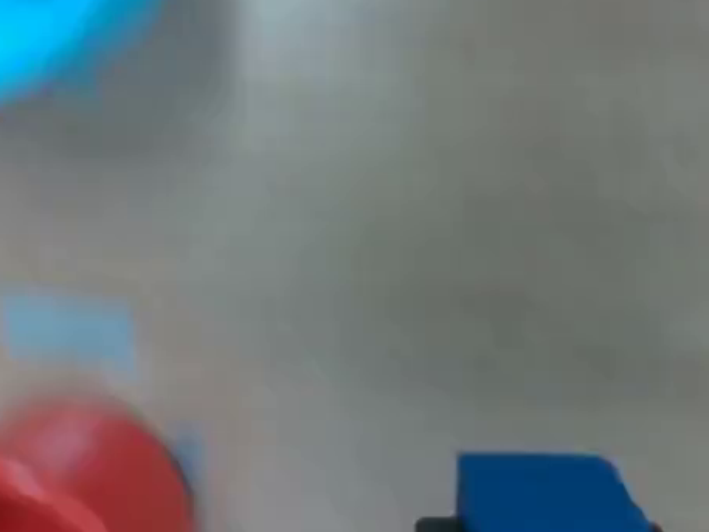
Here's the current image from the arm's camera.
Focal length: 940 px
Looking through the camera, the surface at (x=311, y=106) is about 29 cm away.
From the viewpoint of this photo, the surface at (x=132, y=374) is 32 cm away.
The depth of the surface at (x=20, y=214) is 31 cm.
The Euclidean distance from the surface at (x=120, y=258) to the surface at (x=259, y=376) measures 6 cm.
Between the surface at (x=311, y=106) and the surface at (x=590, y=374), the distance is 12 cm.
